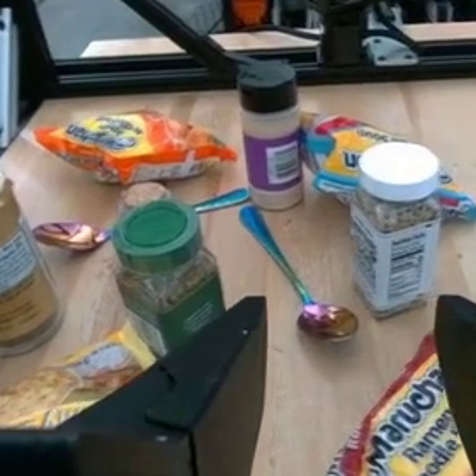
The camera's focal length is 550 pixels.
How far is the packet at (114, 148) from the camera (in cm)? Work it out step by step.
True size ≈ 14.1 cm
Endpoints: (57, 154), (216, 139)
Size in the image = √((216 - 57)² + (154 - 139)²) = 160 px
Distance from the camera = focal length · true size / size in the image = 550 · 14.1 / 160 = 48.5 cm
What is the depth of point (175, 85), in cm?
64.3
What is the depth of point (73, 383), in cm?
28.0
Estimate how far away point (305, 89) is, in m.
0.634
